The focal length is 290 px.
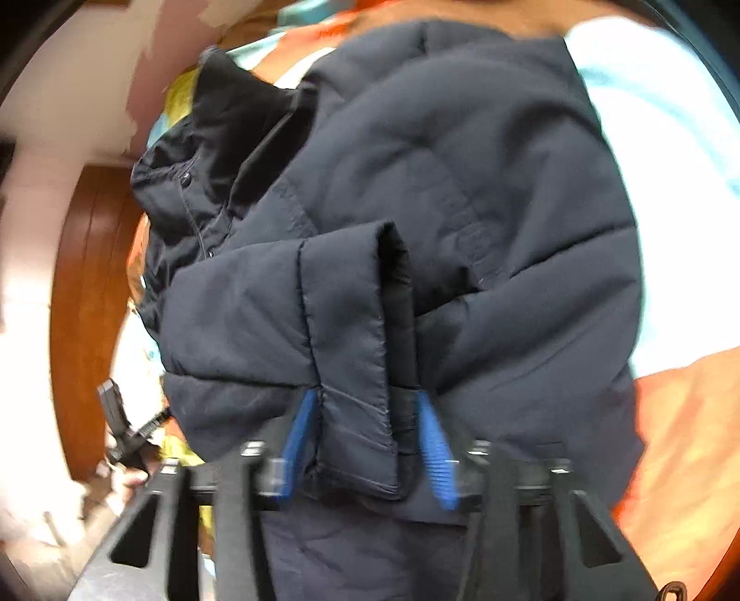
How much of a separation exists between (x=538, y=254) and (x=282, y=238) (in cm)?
12.1

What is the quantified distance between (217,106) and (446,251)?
204 millimetres

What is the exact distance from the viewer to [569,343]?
0.083 metres

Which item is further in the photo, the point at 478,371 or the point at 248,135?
the point at 248,135

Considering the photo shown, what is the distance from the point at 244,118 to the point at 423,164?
15.4cm

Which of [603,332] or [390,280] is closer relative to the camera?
[603,332]

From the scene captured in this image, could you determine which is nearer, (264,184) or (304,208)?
(304,208)

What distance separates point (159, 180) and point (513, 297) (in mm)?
359

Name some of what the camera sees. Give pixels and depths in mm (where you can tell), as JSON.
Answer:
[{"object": "sleeve cuff", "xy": [356, 370], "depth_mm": 110}, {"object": "peeling pink wall", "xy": [69, 114]}, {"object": "curved wooden headboard", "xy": [88, 300]}, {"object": "jacket", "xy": [463, 184], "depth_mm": 95}]

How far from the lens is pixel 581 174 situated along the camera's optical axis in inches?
2.71

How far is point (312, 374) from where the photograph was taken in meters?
0.125

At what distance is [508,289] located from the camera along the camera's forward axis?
96 mm

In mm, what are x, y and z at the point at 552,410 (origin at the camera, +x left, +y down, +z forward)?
(-67, 33, 83)

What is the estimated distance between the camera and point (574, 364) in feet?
0.262

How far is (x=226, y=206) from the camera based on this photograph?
0.224m

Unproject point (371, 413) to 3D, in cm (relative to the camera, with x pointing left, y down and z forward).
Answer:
(-0.2, 3.7, 11.0)

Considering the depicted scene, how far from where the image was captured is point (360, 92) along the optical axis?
0.379 feet

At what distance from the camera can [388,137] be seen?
10.4 cm
